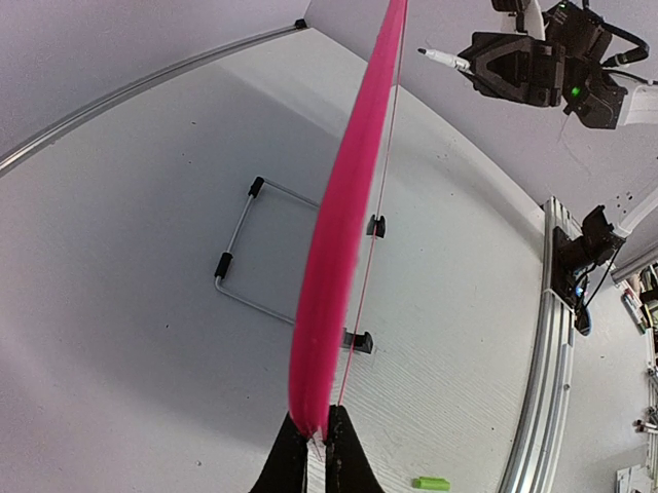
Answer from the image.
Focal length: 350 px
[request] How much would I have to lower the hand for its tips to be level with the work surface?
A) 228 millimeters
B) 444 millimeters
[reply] A
